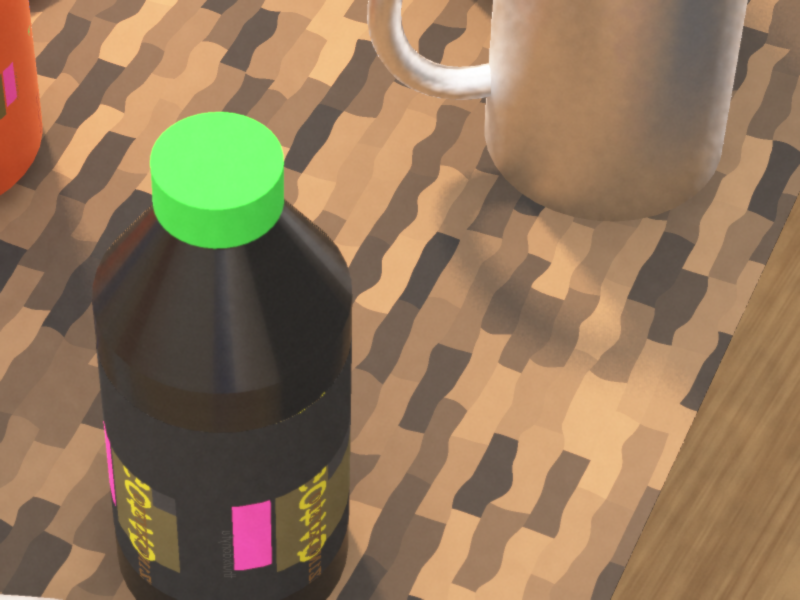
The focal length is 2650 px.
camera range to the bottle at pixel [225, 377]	60.9 cm
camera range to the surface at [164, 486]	64.4 cm
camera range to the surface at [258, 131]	60.1 cm
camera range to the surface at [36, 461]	72.6 cm
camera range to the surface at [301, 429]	63.2 cm
